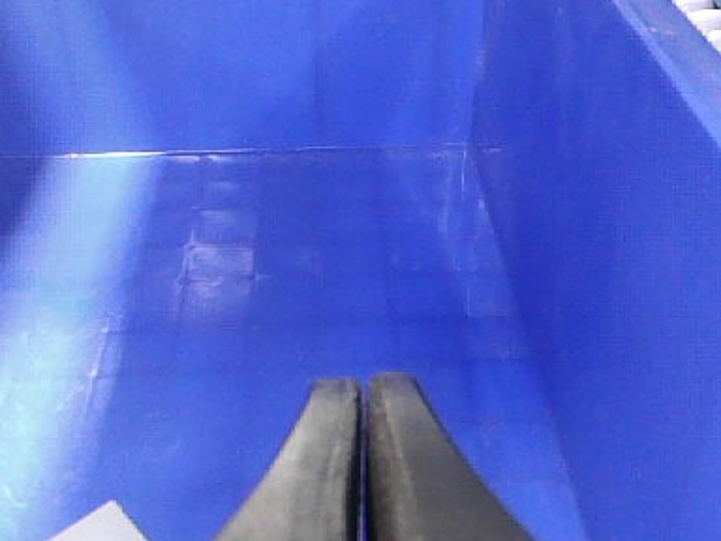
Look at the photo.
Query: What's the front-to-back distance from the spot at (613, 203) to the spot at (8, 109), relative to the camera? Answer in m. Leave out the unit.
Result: 0.228
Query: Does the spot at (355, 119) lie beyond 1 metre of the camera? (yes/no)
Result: No.
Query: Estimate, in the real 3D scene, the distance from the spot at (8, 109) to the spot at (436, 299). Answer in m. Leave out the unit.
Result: 0.270
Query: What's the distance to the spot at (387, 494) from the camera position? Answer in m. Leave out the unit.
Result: 0.091
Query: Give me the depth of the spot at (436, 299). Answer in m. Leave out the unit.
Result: 0.434
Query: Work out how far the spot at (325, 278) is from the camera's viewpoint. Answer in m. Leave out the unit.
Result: 0.447
